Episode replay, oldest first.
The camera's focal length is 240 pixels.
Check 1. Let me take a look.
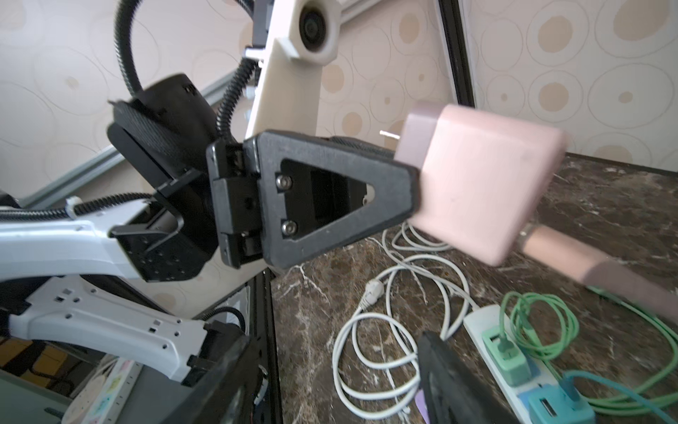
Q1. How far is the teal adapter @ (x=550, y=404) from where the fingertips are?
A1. 9.6 inches

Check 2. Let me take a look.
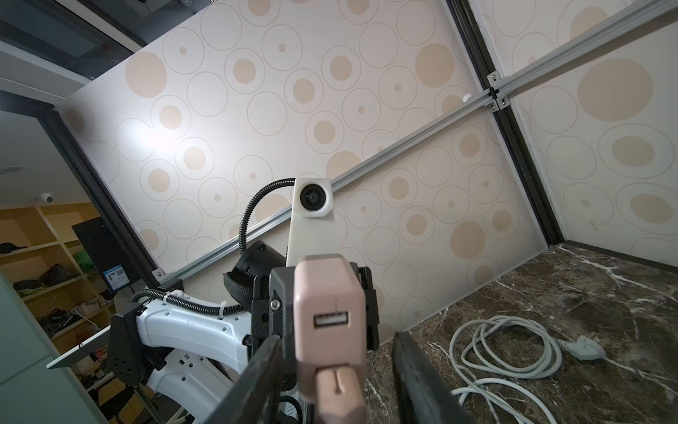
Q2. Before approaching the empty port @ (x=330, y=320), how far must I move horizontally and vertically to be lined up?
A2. left by 0.1 inches, up by 0.6 inches

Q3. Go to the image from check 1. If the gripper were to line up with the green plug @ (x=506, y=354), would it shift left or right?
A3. right

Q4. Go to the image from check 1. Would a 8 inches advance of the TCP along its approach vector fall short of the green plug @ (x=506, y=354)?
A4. no

